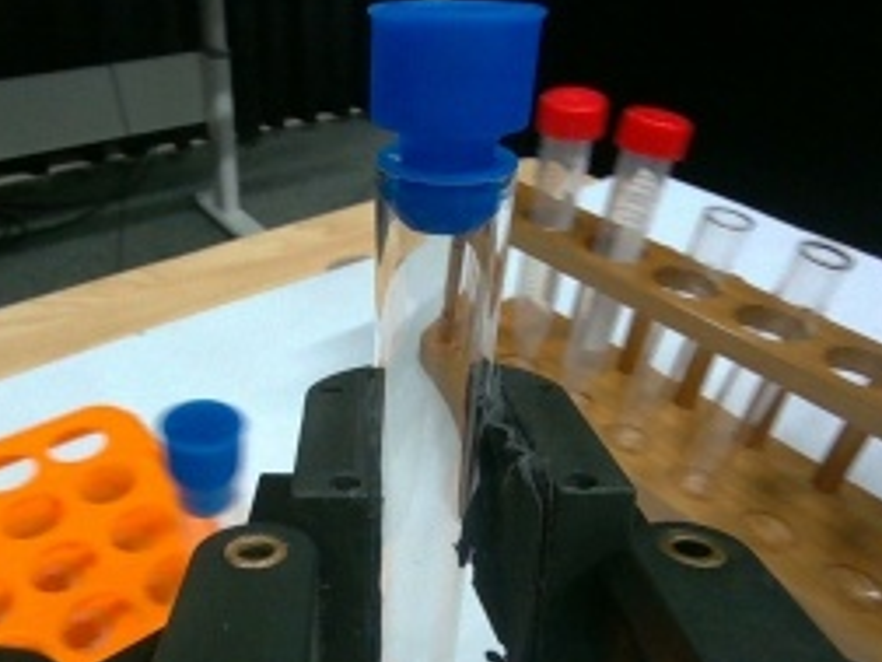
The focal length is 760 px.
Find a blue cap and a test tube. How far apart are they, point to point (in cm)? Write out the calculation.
Blue cap: pixel (453, 47), depth ~ 5.8 cm
Test tube: pixel (572, 106), depth ~ 25.4 cm
Gap across the image ~ 9.8 cm
Depth gap = 25.4 - 5.8 = 19.6 cm
Total distance = sqrt(gap across the image**2 + depth gap**2) = sqrt(9.8**2 + 19.6**2) = 21.9 cm
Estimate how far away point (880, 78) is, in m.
0.845
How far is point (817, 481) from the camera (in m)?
0.280
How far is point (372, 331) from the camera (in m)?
0.383
